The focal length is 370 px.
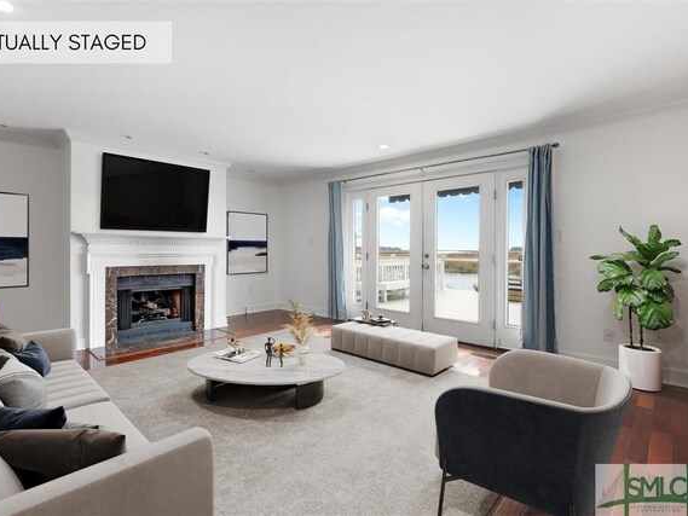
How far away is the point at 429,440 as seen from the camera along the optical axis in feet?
8.15

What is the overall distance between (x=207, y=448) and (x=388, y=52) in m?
2.64

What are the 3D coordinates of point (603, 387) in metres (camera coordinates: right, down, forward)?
(1.17, 0.58, 1.72)

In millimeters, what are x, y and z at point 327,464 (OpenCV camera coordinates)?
(-100, 1201, 2176)

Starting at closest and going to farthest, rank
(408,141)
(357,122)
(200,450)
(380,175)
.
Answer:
(200,450) < (357,122) < (408,141) < (380,175)

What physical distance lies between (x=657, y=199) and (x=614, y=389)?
10.0ft

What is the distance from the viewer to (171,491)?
4.07 feet

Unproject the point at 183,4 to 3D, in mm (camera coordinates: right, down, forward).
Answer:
(-924, -1456, 2123)

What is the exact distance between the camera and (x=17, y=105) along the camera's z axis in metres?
3.53

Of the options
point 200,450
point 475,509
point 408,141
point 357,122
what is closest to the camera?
point 200,450

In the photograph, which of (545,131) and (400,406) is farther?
(545,131)

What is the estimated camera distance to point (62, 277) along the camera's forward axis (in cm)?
469

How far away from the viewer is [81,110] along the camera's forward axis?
3.67 m

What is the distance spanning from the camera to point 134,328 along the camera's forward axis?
5083mm

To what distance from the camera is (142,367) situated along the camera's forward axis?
3.81 meters

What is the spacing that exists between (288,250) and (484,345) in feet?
13.6

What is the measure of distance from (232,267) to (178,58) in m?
4.58

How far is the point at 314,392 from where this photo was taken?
3.01 metres

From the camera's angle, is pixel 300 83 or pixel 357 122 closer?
pixel 300 83

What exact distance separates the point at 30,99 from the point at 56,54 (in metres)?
1.16

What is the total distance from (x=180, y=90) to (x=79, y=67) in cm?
74

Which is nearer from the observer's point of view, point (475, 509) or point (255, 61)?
point (475, 509)

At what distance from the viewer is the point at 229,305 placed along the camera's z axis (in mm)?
6909
